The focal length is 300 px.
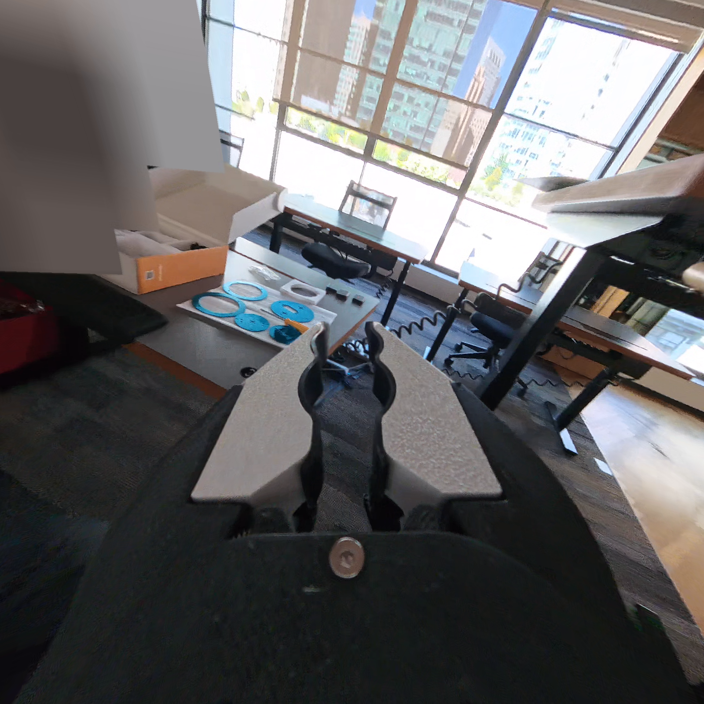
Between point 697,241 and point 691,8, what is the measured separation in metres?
3.624

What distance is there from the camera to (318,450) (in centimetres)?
7.5

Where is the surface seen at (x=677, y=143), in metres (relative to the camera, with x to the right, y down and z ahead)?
(2.567, -1.641, 2.330)

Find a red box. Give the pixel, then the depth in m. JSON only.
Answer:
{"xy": [22, 327], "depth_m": 1.110}

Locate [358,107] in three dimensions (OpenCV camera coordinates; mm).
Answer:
(78, -2811, 3397)

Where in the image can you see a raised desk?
[617,213]

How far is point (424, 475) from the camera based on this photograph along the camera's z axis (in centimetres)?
6.7

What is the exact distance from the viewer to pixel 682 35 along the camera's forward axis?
2.300 metres

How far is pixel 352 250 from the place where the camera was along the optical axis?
6.074 ft

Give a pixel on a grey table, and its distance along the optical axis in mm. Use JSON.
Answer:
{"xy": [198, 343], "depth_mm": 585}

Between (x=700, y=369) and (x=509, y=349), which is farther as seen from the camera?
(x=700, y=369)

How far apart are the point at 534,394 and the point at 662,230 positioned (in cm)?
242.5

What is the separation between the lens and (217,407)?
0.283 feet

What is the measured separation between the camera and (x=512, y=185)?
3.248 metres

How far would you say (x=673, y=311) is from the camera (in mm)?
3178

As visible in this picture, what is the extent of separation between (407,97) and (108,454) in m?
4.076

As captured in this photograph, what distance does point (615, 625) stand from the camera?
0.046m

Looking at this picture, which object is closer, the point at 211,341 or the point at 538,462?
the point at 538,462

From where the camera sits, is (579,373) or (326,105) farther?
(326,105)

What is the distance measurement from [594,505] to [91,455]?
7.585 feet
